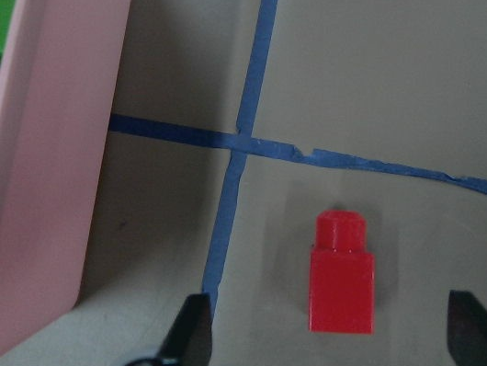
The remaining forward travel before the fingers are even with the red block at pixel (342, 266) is forty-six millimetres.
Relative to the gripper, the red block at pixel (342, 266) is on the right.
